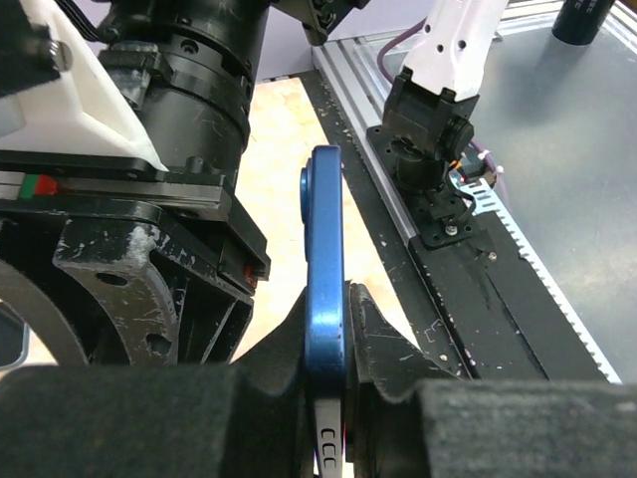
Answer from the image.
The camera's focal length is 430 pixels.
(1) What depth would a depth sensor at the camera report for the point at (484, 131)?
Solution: 58.5 cm.
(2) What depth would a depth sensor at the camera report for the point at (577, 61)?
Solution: 67.5 cm.
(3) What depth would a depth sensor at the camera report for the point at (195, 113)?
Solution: 14.9 cm.
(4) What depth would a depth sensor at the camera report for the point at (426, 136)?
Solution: 41.5 cm.
